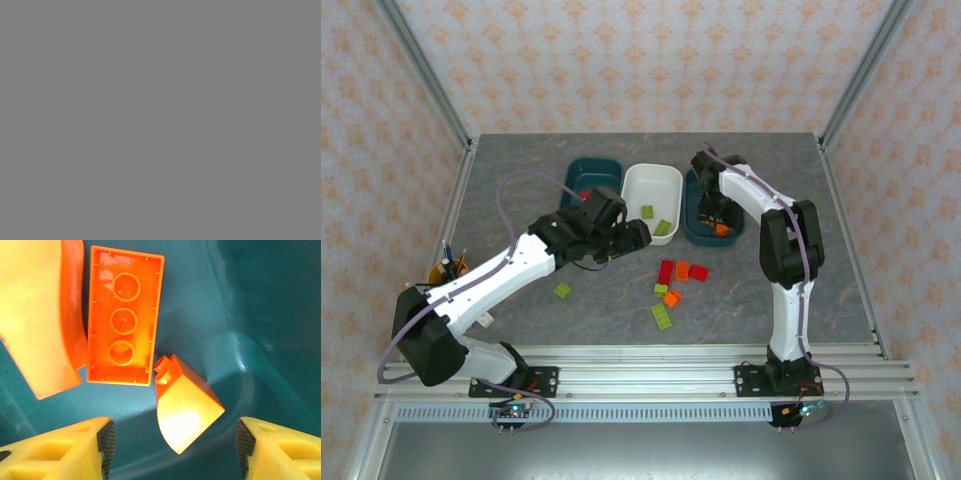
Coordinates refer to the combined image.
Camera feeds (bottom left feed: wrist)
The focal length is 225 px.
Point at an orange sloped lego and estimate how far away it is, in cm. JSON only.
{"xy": [187, 408], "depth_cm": 10.2}
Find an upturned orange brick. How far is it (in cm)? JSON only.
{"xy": [123, 317], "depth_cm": 10.4}
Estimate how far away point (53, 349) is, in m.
0.086
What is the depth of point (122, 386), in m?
0.127
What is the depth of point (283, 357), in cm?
10.1
